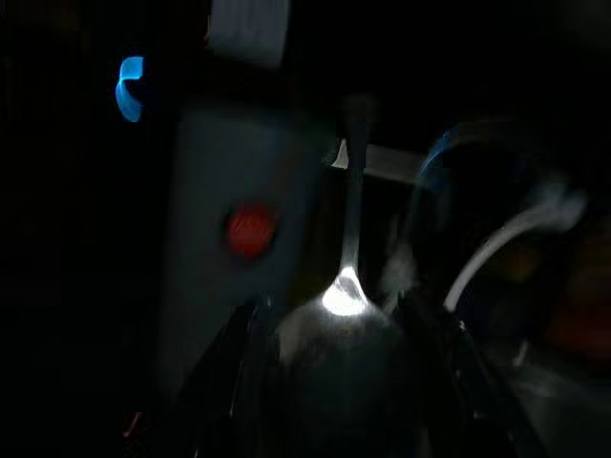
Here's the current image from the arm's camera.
From the camera, how far is the metal spoon located at column 348, row 287?
About 4.3 inches from the camera.
what's the real distance the spot at pixel column 324, row 402 to the metal spoon located at column 348, row 287
roughly 1.2 inches
Estimate depth: the spot at pixel column 324, row 402.
The spot at pixel column 324, row 402 sits about 3.9 inches away.
Can you tell if the spot at pixel column 367, row 346 is closer to the camera than the spot at pixel column 496, row 408? Answer yes or no.
No.
I want to know how far the spot at pixel column 208, row 354 is from the camera.
It's 3.4 inches away.
